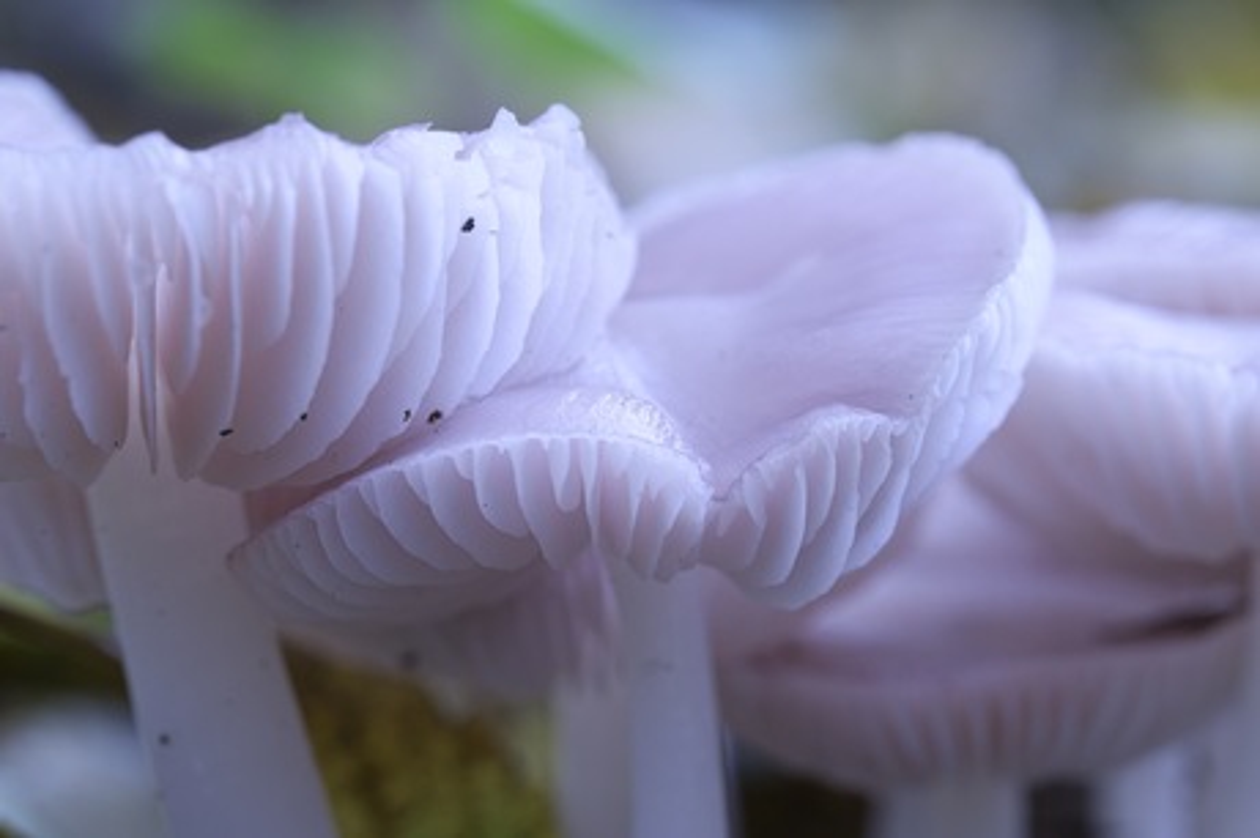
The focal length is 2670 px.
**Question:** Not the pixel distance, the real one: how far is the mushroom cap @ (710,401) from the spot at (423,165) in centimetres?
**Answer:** roughly 2.0cm

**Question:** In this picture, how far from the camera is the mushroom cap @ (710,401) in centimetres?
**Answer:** roughly 12.3cm

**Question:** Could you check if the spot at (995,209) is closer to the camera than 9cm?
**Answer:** no

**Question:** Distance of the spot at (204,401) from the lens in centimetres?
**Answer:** roughly 11.5cm

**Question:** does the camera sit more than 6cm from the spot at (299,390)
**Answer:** yes

